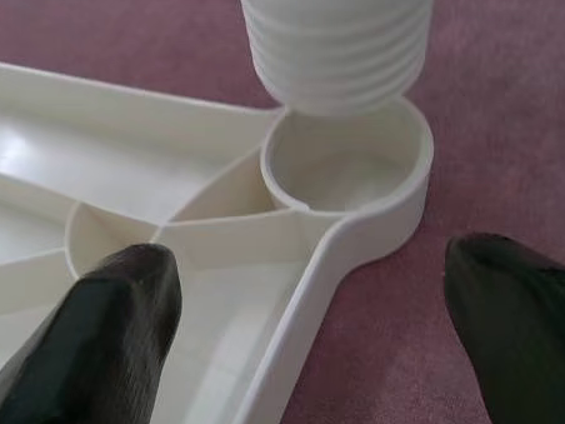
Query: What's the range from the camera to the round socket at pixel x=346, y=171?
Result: 20.2 cm
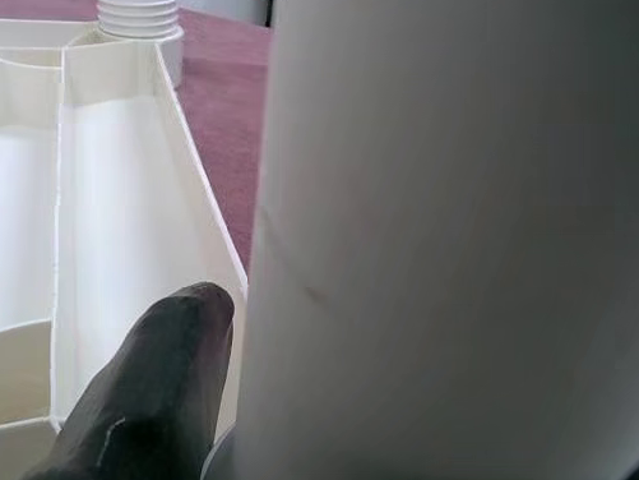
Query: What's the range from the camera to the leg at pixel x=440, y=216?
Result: 5.6 cm
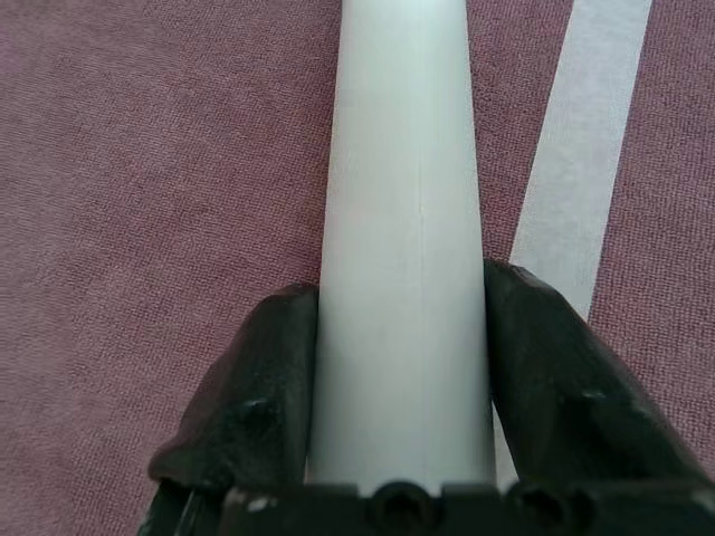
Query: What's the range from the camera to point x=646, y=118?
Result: 11.9 cm
